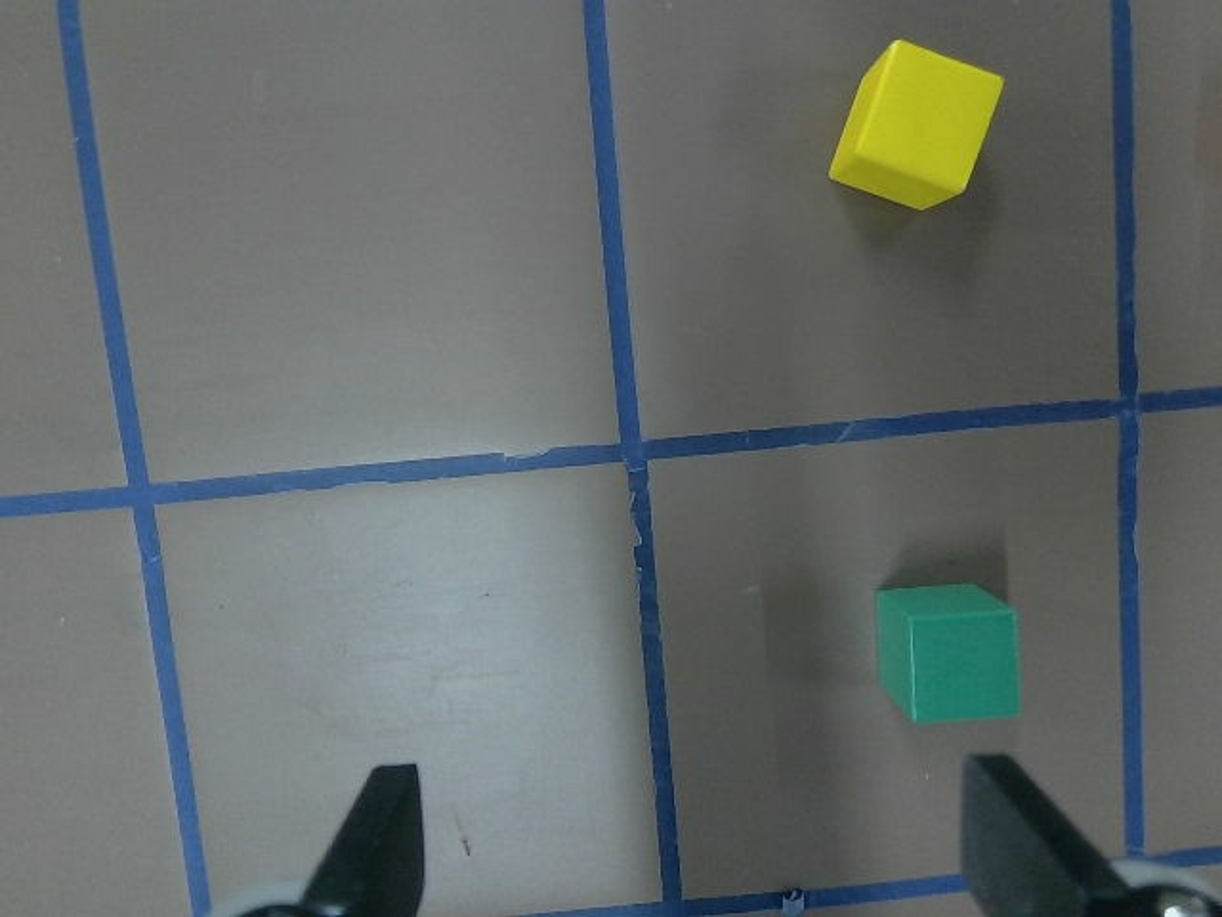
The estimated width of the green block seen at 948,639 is 6.3 cm.
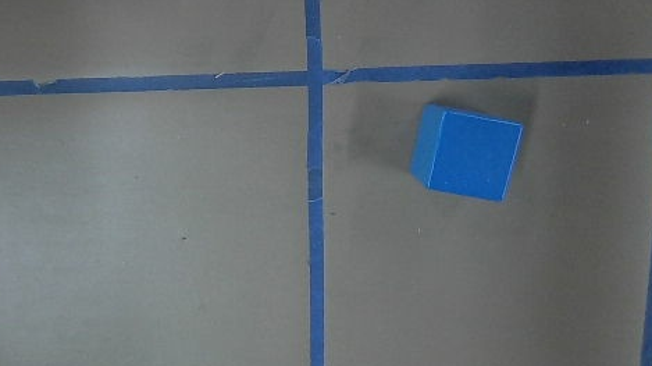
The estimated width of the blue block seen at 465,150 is 6.0 cm.
